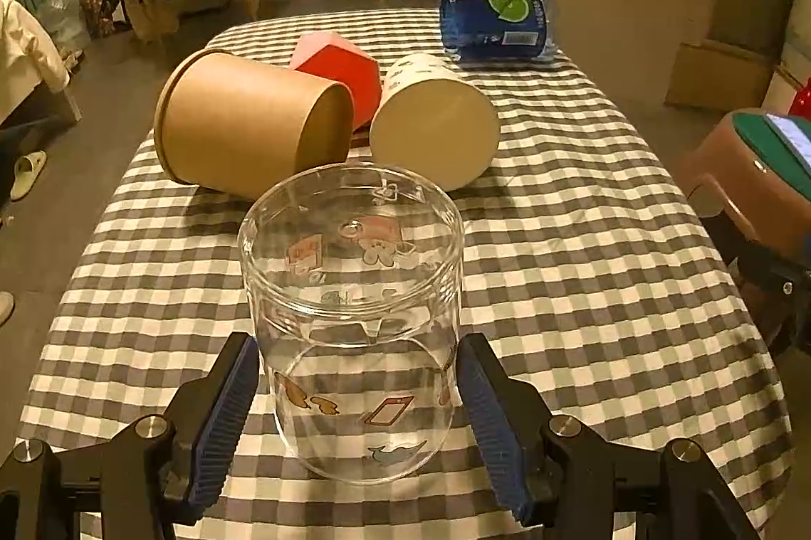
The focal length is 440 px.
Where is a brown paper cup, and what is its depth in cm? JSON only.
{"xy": [238, 124], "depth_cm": 20.7}
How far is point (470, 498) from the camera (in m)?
0.133
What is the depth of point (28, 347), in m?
0.759
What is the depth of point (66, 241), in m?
0.986
